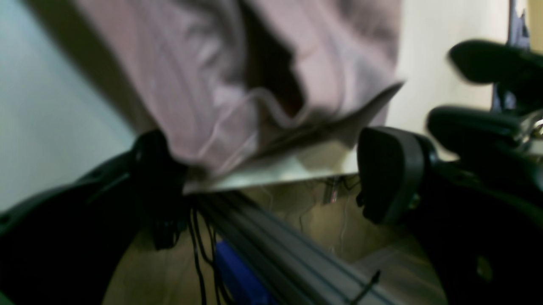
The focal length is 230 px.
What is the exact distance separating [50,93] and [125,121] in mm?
31

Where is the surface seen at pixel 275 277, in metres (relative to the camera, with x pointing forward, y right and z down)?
(0.268, -0.001, 0.143)

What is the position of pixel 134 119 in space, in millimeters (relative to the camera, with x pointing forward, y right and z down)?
(118, -73, -18)

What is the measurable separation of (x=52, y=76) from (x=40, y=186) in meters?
0.051

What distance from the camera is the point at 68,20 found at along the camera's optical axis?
0.100 m

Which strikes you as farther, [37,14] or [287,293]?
[287,293]

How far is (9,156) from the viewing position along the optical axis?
99mm

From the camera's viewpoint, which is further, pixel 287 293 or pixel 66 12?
pixel 287 293

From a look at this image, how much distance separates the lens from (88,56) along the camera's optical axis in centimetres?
10.7

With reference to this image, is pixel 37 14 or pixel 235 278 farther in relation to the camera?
pixel 235 278

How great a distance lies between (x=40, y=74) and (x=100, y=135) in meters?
0.034

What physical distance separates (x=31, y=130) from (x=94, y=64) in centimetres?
4.1

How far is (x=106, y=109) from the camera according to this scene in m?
0.115

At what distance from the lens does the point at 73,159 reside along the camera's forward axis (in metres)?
0.112

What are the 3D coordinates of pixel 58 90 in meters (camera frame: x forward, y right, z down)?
(0.104, -0.099, -0.030)

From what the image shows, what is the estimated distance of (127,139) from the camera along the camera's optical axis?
121 mm

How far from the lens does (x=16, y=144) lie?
100 mm

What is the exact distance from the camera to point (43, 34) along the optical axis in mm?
97

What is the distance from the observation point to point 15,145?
0.100 meters

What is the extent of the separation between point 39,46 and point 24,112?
0.030m
